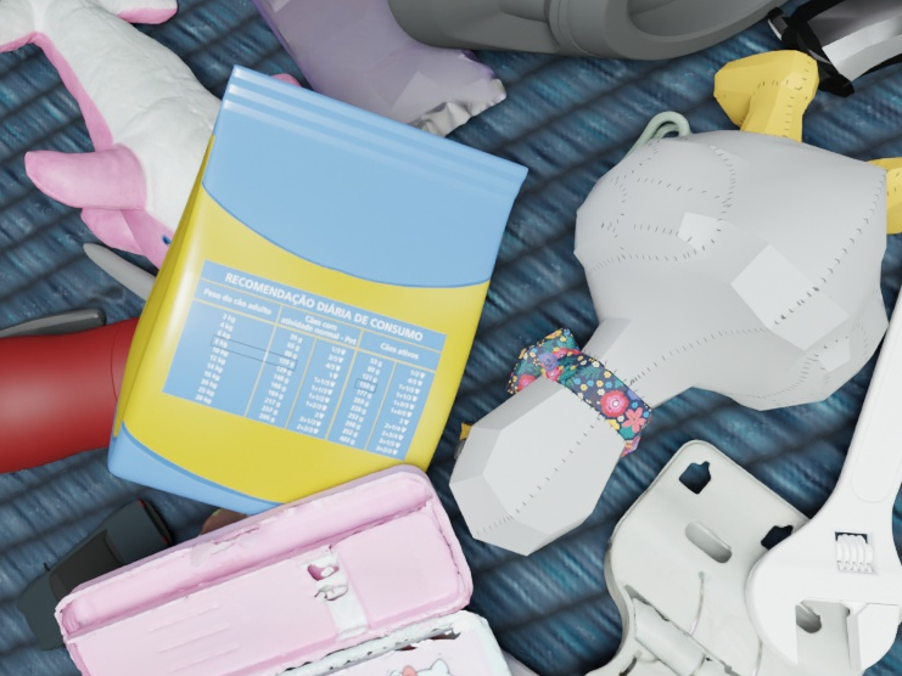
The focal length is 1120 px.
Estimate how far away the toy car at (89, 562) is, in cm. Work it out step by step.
Opposite edges: (30, 629), (157, 510)
Actual size: about 10.6 cm
Size in the image = sqrt((157 - 30)^2 + (629 - 510)^2) = 174 px
Distance from the camera = focal length * actual size / size in the image = 1120 * 10.6 / 174 = 68.2 cm
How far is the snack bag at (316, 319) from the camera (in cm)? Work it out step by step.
Opposite edges: (376, 114), (237, 512)
Actual size: about 21.3 cm
Size in the image = sqrt((376 - 237)^2 + (512 - 114)^2) = 422 px
Distance from the camera = focal length * actual size / size in the image = 1120 * 21.3 / 422 = 56.5 cm
